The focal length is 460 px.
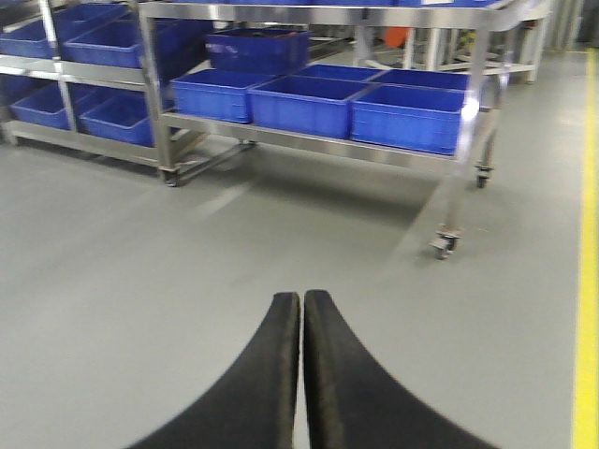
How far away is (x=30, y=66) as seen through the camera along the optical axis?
8.736 ft

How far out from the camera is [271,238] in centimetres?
195.0

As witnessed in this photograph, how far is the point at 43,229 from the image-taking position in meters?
2.052

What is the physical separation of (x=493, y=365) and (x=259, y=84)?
147.0cm

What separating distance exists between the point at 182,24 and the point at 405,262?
163.2 centimetres

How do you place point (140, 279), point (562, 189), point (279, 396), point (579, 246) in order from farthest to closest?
point (562, 189) → point (579, 246) → point (140, 279) → point (279, 396)

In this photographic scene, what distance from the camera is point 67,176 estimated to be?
257.3 cm

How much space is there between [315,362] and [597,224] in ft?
7.530

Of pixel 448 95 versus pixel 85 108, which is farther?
pixel 85 108

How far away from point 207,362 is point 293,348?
4.408ft

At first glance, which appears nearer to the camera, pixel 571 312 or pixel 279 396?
pixel 279 396

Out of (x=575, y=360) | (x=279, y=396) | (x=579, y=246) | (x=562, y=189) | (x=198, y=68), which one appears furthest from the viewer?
(x=198, y=68)

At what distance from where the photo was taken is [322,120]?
74.83 inches

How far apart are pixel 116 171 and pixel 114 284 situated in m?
1.114

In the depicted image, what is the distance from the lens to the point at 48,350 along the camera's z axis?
54.86 inches

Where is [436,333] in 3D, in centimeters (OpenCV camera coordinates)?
(42.1, 38.0, 142.3)

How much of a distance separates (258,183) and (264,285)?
89.0 centimetres

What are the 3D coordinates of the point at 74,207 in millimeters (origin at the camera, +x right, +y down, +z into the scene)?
(-1079, -12, 2242)

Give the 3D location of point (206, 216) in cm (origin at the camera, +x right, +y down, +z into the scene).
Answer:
(-42.6, 3.2, 213.5)

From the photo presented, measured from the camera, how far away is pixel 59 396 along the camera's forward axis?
1.237m

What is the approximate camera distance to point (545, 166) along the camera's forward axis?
2576 millimetres

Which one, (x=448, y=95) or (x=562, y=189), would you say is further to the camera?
(x=562, y=189)

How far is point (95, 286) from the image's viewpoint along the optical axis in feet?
5.485
